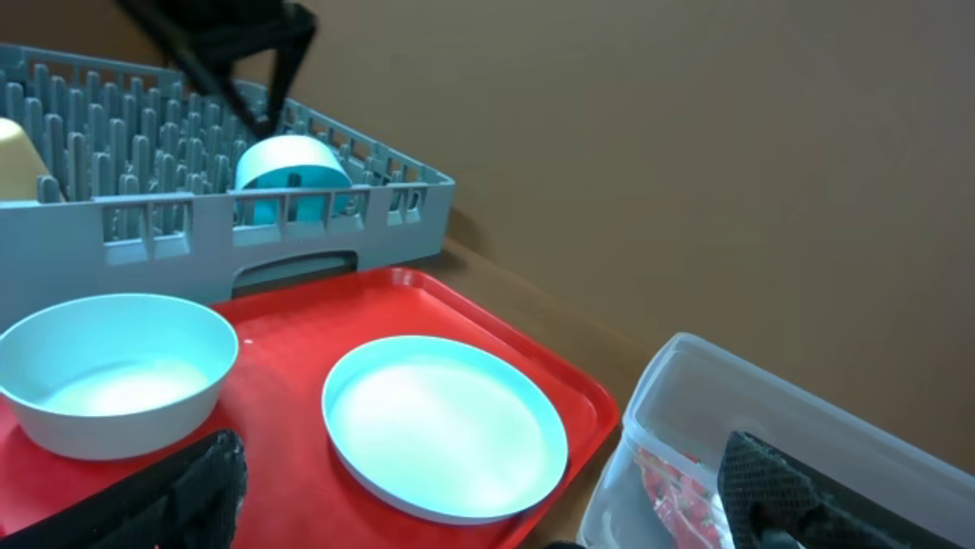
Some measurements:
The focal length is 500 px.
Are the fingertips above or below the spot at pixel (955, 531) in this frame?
above
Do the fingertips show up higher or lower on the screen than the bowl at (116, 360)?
lower
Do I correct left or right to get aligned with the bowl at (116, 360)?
left
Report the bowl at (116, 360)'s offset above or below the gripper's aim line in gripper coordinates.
down 12.1 cm
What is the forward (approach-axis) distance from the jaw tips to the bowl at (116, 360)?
20.3 cm
